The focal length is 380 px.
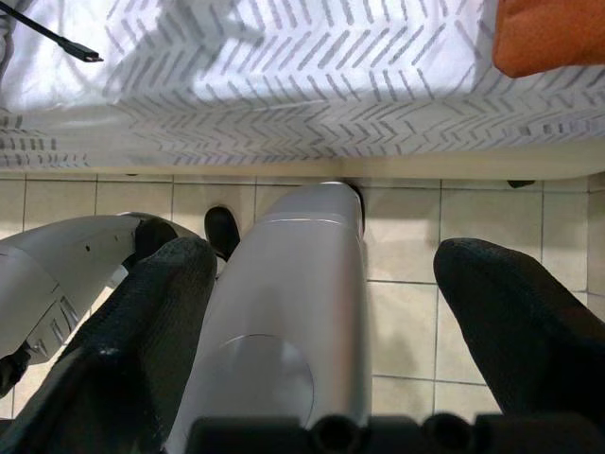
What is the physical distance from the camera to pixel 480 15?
30.9 centimetres

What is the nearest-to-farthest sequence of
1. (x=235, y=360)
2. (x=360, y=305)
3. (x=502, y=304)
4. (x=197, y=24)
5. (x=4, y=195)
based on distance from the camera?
(x=502, y=304) < (x=235, y=360) < (x=360, y=305) < (x=197, y=24) < (x=4, y=195)

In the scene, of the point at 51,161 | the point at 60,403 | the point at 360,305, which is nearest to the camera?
the point at 60,403

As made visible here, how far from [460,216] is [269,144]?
0.435 meters

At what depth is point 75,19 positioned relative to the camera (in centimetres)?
36.4

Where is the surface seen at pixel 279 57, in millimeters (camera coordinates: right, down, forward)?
(-20, -150, 340)

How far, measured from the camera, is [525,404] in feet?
0.227

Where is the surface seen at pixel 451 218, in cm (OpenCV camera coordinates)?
(28.5, -1.2, 72.6)

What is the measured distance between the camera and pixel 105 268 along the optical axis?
378mm

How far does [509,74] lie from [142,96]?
1.042ft

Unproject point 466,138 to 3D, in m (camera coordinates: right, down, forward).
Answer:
(0.186, -0.097, 0.429)

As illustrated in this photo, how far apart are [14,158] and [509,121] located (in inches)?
25.04

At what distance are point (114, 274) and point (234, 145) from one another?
20.5 cm

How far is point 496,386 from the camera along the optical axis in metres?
0.078

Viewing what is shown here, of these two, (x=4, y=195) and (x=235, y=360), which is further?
(x=4, y=195)

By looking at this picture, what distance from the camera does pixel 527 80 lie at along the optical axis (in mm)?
316

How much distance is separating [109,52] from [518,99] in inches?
14.98

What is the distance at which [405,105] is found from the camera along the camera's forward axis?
34.9cm

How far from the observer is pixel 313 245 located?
205 millimetres

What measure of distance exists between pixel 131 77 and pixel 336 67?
7.72 inches

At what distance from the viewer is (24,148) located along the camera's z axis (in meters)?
0.498

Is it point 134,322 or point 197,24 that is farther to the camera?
point 197,24
